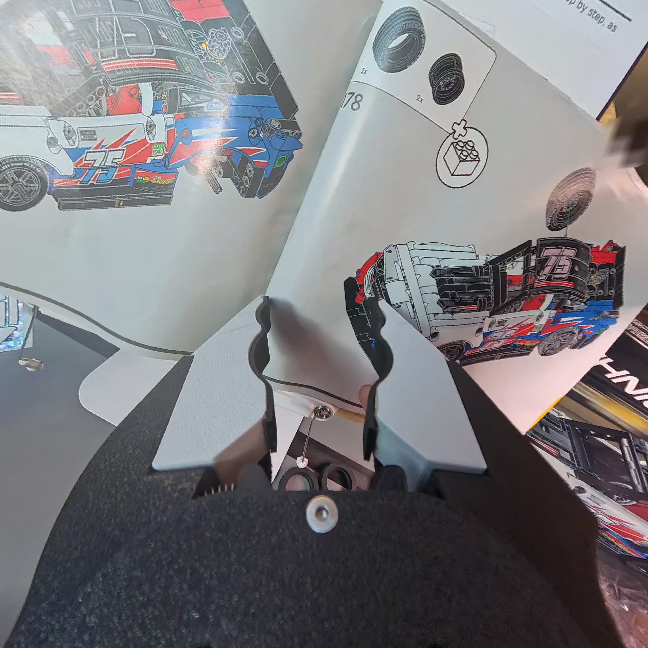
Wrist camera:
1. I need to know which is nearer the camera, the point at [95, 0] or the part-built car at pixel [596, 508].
The point at [95, 0]
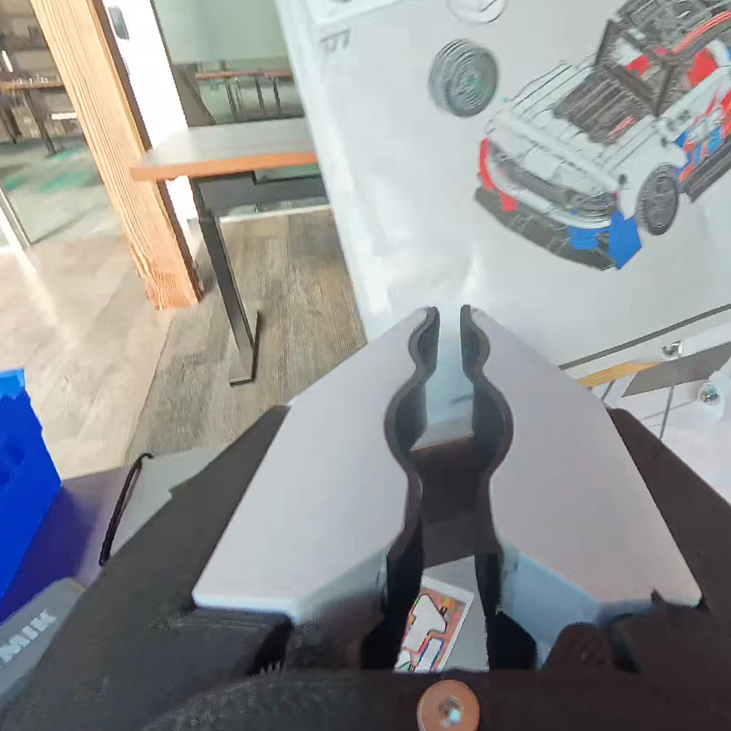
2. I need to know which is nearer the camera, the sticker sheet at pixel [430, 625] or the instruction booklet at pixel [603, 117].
The instruction booklet
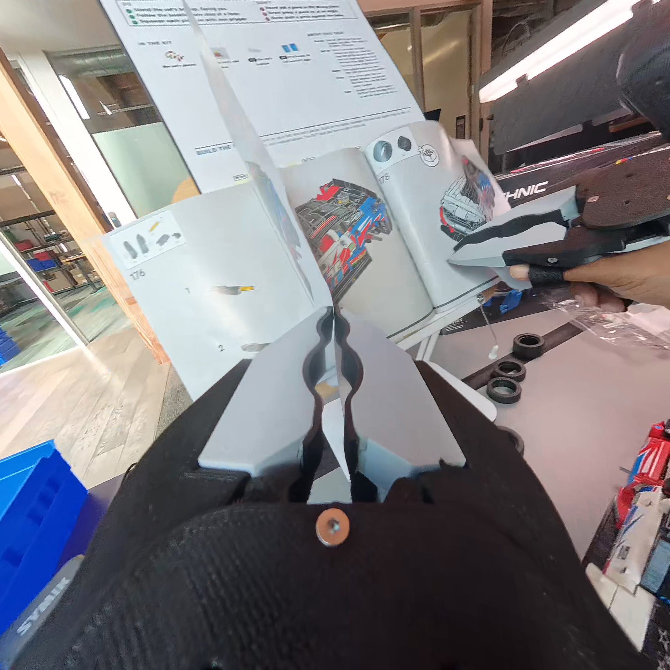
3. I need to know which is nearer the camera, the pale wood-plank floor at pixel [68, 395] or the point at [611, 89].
The point at [611, 89]
